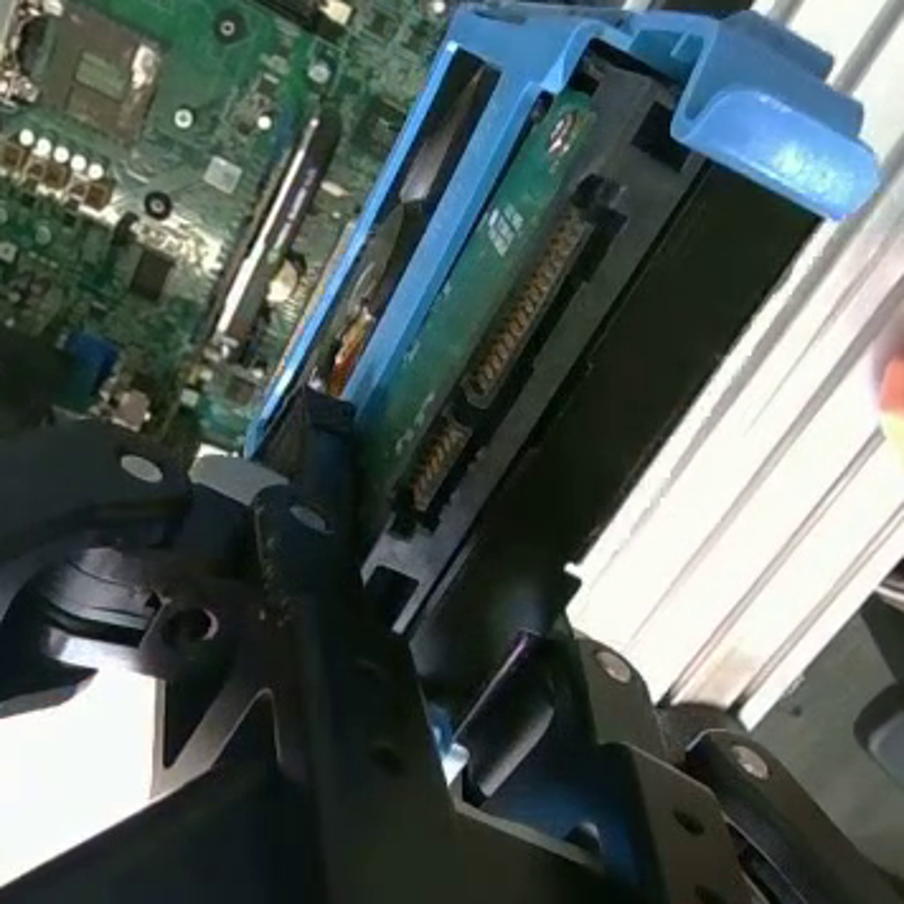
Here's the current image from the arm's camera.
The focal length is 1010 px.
| width of the processor chip @ x=100, y=77 | 4.2 centimeters |
| estimated depth of the processor chip @ x=100, y=77 | 39.6 centimeters |
